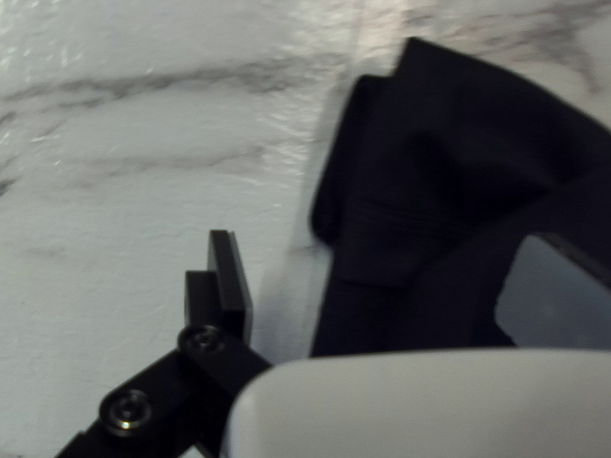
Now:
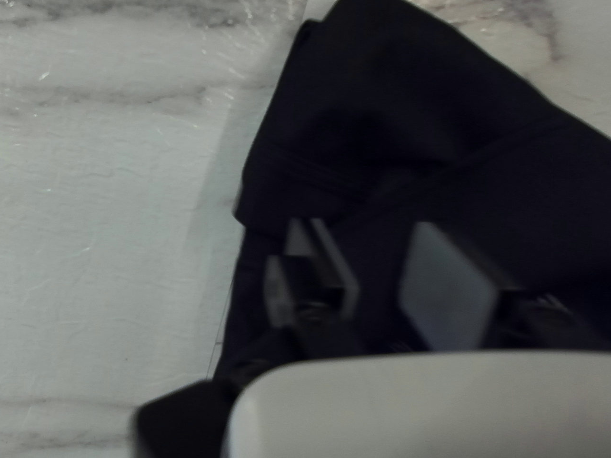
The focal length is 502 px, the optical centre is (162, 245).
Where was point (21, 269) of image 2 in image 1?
[98, 332]
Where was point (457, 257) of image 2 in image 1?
moved
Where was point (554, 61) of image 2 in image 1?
[593, 93]
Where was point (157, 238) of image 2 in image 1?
hidden
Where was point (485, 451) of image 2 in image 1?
on the gripper
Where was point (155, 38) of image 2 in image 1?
[213, 106]
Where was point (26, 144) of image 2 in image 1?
[99, 213]
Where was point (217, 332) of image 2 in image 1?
hidden
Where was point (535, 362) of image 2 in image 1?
on the gripper
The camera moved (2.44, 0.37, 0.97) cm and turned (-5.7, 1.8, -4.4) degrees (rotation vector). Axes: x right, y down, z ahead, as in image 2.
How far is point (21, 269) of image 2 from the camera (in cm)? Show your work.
Same point in image 1: (98, 332)
Lens distortion: small
With the camera's turn undone = (98, 332) rotated by (5.7, -1.8, 4.4) degrees = (78, 276)
Disparity in x = 78 - 21 = 57 px
Pixels from centre = 78 - 162 = -84 px
Depth = (focal length * move right - pixels from centre * move ahead) / disparity = (502 * 2.44 - (-84) * 0.97) / 57 = (1224.88 - (-81.48)) / 57 = 1306.36 / 57 = 22.9 cm
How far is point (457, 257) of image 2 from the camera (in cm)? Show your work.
Same point in image 1: it moved, so can't triangulate
Depth ≈ 13.0 cm
